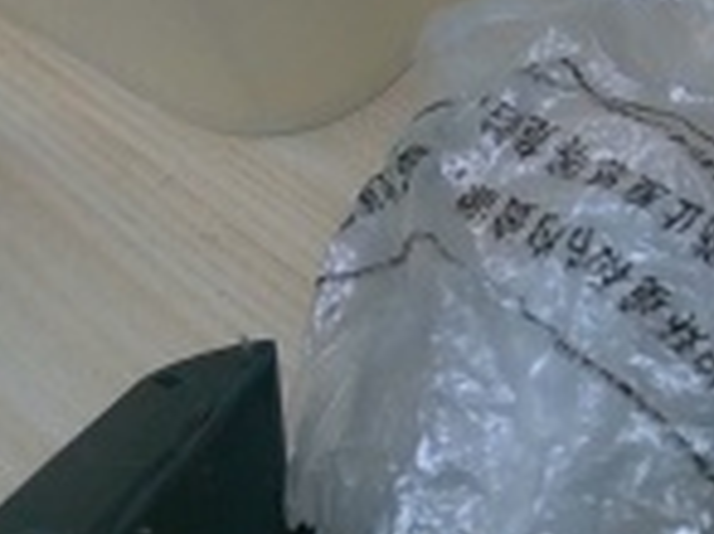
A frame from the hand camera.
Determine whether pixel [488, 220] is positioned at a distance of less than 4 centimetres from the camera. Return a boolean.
false
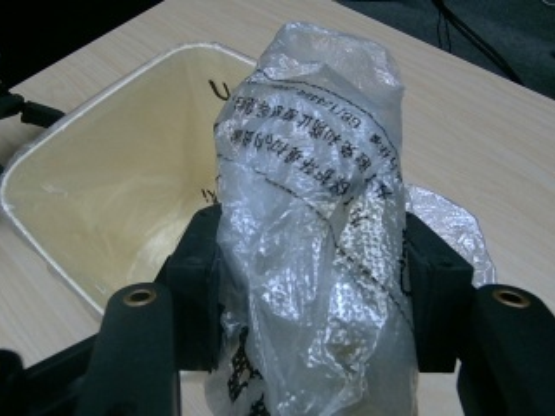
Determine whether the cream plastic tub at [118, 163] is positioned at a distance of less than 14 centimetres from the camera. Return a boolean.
false
